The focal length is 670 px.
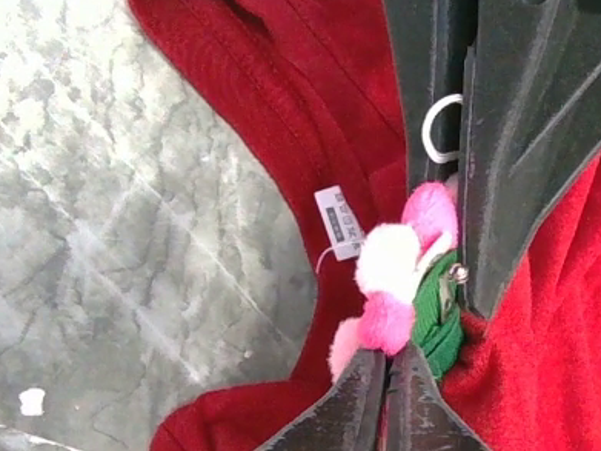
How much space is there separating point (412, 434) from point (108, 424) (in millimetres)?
129

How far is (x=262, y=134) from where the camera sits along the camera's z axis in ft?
0.757

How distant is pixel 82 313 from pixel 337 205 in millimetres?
86

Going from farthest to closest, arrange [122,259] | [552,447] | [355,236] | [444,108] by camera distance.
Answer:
[552,447] → [355,236] → [122,259] → [444,108]

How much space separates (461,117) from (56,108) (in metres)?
0.125

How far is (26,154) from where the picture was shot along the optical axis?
0.668 ft

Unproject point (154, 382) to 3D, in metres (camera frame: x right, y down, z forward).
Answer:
(-0.042, 0.046, 0.202)

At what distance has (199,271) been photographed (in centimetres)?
21.5

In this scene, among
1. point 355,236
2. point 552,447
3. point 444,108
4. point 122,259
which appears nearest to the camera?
point 444,108

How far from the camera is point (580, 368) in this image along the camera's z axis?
10.00 inches

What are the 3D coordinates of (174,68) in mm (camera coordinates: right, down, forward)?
(-38, -50, 227)

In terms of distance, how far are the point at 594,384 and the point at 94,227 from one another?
0.651 ft

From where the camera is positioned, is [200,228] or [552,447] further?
[552,447]

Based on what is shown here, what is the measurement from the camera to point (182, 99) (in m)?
0.226

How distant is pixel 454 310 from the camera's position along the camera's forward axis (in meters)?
0.149

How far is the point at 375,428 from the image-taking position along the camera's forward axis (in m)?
0.094

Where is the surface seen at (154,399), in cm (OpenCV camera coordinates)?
(-4.1, 5.1, 20.0)

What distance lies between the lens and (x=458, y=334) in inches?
6.10

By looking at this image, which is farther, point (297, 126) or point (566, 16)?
point (297, 126)

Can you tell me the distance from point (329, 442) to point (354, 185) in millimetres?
151

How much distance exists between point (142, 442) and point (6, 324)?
0.158 ft

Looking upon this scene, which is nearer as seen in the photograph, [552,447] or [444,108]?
[444,108]

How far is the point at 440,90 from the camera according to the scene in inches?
5.60
